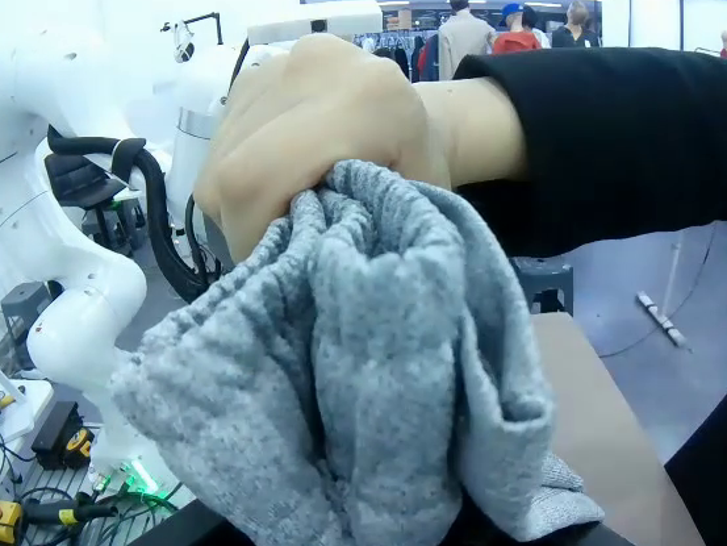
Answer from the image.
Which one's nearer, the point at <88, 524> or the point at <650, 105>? The point at <650, 105>.
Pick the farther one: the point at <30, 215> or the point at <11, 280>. The point at <11, 280> is further.
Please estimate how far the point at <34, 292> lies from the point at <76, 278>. About 88.6 in, straight-line.
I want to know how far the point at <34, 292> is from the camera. It's about 91.2 in away.
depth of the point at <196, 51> Estimated at 88.1 in.
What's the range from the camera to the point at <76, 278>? That's 24.8 in.
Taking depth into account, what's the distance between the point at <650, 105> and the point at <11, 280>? It's about 130.1 in.
